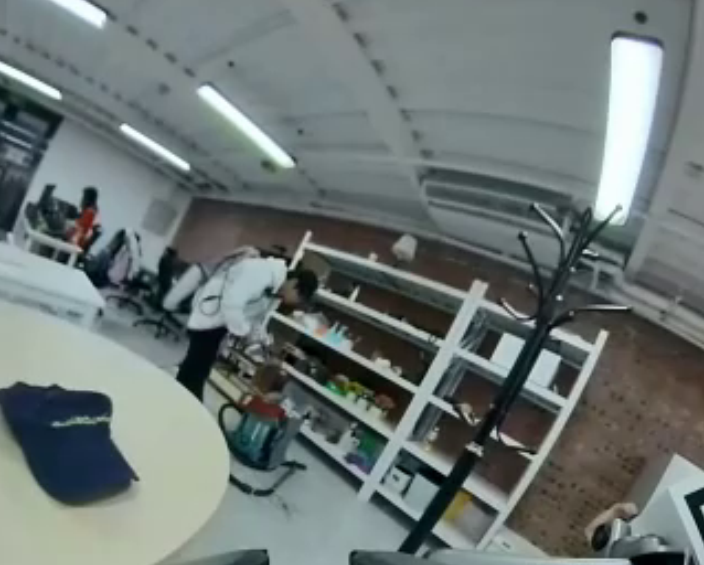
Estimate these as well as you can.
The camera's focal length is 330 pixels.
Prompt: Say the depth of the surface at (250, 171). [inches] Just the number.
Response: 210.7

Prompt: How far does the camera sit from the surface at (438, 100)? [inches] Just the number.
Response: 95.5

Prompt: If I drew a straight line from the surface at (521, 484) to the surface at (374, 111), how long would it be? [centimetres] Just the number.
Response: 288.8

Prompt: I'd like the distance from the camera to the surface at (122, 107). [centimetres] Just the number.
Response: 429.9

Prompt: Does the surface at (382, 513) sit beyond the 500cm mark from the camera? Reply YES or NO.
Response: NO

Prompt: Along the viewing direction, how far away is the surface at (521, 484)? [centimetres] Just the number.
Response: 191.2

